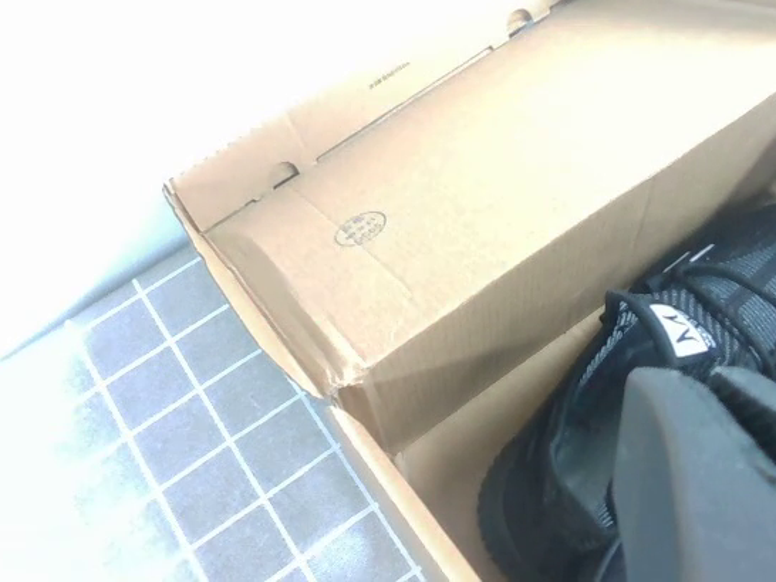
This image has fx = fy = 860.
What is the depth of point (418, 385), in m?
0.42
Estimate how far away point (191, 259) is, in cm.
57.5
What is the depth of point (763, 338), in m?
0.42
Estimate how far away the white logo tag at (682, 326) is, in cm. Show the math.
True size ≈ 2.5 cm
Endpoints: (671, 307), (697, 354)
Size in the image = √((697 − 671)² + (354 − 307)²) = 54 px
Depth = focal length × true size ÷ size in the image = 860 × 2.5 ÷ 54 = 39.8 cm
